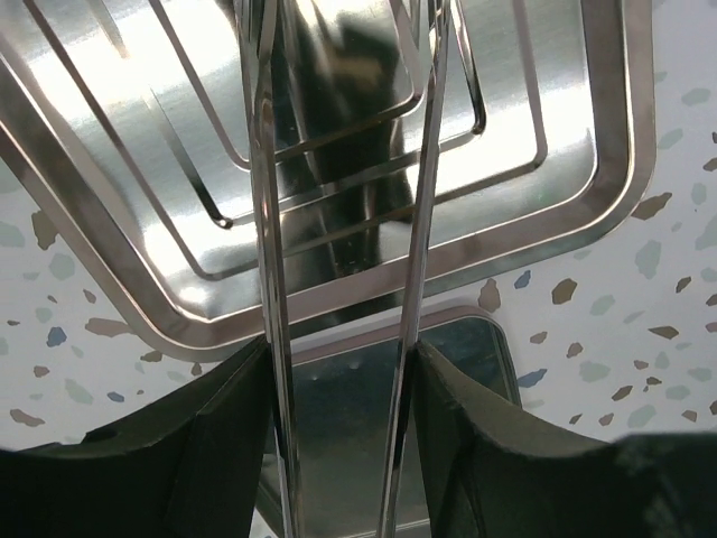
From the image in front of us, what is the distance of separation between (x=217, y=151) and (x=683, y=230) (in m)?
0.227

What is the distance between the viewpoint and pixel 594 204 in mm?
200

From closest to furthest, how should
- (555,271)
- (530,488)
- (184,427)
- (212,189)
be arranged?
(530,488)
(184,427)
(212,189)
(555,271)

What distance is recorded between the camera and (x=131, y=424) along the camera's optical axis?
3.09 inches

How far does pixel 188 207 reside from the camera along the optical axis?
0.203 metres

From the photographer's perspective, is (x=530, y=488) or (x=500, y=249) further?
(x=500, y=249)

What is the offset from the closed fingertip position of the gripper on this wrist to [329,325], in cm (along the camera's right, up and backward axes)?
(-1.0, -0.3, -7.9)

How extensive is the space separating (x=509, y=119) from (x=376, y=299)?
0.338 feet

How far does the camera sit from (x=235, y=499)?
100 millimetres

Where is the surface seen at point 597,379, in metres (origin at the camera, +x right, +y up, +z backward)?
(0.139, -0.064, -0.260)

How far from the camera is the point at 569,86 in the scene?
18.1 cm

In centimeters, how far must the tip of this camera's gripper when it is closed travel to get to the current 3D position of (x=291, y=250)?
8.1

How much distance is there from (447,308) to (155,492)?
18.7 centimetres

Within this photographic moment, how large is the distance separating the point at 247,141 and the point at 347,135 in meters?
0.044

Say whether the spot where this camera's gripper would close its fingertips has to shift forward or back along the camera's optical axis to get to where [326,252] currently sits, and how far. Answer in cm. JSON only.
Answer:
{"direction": "forward", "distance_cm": 6.8}

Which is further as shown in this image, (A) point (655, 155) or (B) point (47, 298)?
(B) point (47, 298)

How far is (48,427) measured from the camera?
0.270 m

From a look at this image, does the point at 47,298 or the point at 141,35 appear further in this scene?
the point at 47,298

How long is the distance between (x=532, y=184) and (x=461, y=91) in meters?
0.055

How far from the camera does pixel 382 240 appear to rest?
21.3 cm

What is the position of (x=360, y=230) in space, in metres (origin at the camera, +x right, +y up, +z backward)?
(-0.003, 0.020, -0.211)

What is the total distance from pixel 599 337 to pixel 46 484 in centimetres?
26.1

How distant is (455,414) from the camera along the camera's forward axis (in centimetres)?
8.3

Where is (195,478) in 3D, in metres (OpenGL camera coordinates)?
(-0.030, -0.036, -0.076)

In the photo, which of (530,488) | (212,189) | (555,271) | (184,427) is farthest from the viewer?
(555,271)

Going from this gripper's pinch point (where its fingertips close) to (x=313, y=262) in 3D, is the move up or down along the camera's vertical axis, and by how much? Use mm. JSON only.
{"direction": "up", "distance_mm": 29}

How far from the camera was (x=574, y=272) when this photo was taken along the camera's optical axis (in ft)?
0.738
